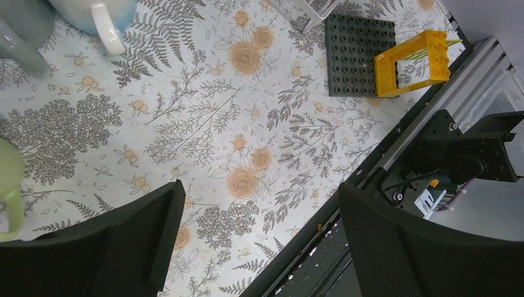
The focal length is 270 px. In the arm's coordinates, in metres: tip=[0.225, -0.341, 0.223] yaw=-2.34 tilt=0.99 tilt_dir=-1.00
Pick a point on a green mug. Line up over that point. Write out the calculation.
Green mug: at (12, 159)
Spot straight below the gripper: (209, 177)
Gap right in the image ≈ -0.197 m
Gap up in the image ≈ 0.019 m
Image right, in the arm's axes = (cos(yaw), sin(yaw)) = (cos(-2.34), sin(-2.34)) = (-0.696, -0.718)
Image up, in the arm's axes = (-sin(yaw), cos(yaw)) = (0.718, -0.696)
Move = gap right × image right + gap up × image up = -0.197 × (-0.696, -0.718) + 0.019 × (0.718, -0.696) = (0.151, 0.128) m
New position = tip + move = (0.225, -0.341) + (0.151, 0.128) = (0.376, -0.213) m
Length of the move = √(0.151² + 0.128²) = 0.198 m
Lined up before moving (within 0.02 m)? 0.198 ≥ 0.02, so no
